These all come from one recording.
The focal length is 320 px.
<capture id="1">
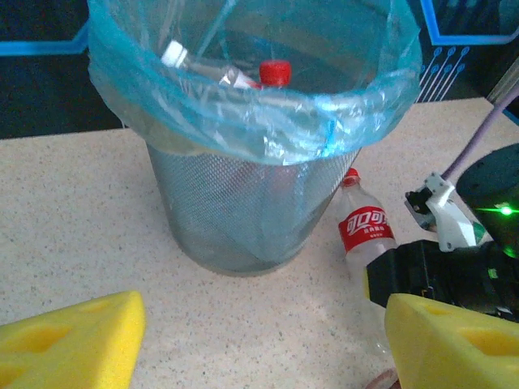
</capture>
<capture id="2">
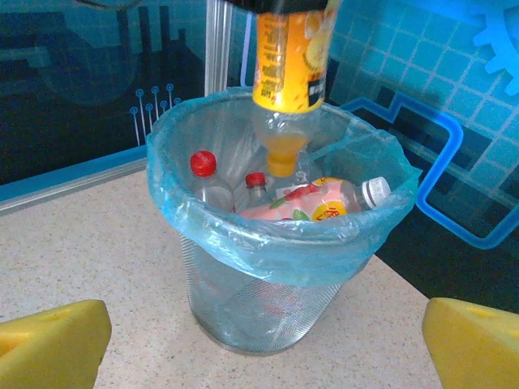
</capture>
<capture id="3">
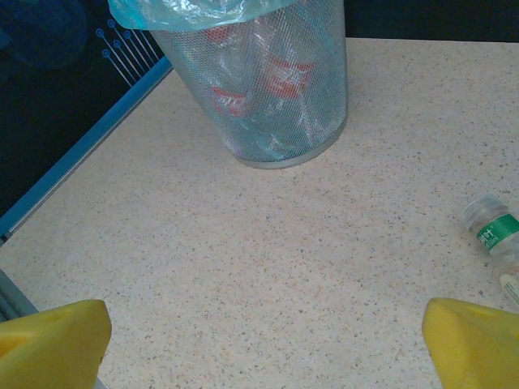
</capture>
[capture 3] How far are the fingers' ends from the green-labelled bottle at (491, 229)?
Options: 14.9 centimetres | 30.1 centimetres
30.1 centimetres
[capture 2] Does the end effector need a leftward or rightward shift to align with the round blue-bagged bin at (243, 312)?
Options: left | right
left
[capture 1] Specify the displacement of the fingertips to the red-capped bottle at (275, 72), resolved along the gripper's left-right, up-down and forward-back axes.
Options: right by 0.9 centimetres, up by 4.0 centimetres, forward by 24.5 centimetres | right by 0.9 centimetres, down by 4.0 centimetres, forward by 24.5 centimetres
right by 0.9 centimetres, up by 4.0 centimetres, forward by 24.5 centimetres
